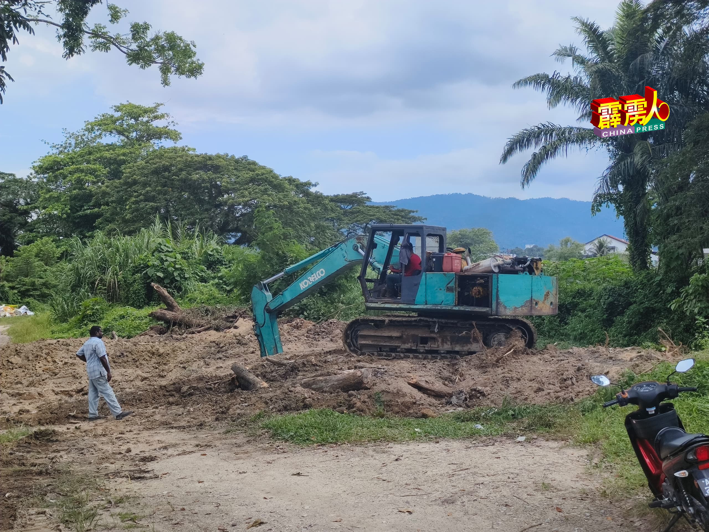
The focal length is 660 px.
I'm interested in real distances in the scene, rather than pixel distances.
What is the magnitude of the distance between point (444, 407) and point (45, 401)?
266 inches

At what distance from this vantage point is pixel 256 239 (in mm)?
20594

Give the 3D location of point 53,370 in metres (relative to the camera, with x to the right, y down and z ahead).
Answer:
(-6.24, 2.17, 13.60)

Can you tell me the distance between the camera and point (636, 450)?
15.2 feet

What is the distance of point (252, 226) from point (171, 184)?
492cm

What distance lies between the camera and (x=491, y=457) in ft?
21.7

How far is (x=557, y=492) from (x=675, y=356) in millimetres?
5412

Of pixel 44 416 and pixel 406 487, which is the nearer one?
pixel 406 487

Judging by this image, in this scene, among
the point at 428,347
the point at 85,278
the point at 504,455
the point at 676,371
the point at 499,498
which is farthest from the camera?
the point at 85,278

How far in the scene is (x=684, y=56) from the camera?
59.4ft

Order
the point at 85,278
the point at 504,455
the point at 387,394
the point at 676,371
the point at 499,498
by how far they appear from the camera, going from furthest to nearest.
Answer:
the point at 85,278
the point at 387,394
the point at 504,455
the point at 499,498
the point at 676,371

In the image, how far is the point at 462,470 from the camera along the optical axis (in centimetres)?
621

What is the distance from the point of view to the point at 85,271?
23203mm

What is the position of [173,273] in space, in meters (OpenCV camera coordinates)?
(-6.25, 0.27, 22.70)

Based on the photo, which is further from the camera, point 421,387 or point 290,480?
point 421,387

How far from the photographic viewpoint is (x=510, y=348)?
40.5 feet

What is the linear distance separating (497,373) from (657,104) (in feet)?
44.6

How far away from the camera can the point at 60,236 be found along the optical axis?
3759cm

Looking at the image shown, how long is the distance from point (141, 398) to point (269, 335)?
9.62 feet

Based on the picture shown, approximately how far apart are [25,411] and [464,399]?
21.9 feet

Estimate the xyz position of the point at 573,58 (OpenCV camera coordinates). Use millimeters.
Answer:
(7496, -7097, 22516)

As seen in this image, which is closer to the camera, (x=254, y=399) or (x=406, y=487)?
(x=406, y=487)

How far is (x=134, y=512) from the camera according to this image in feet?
17.8
